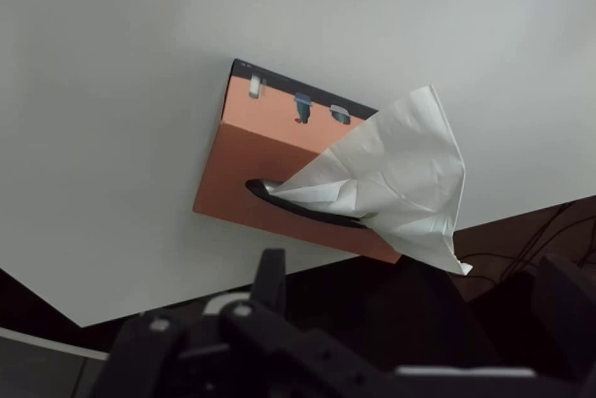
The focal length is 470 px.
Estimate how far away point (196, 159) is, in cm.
57.4
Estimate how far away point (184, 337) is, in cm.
10.7
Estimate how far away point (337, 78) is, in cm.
50.5
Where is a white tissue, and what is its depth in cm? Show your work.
Location: (408, 176)
Edge pixels: (346, 134), (440, 269)
Span in pixels = √((440 − 346)² + (269 − 134)²) = 165 px
Physical span ≈ 14.7 cm
Depth = focal length × physical span / span in pixels = 470 × 14.7 / 165 = 41.9 cm
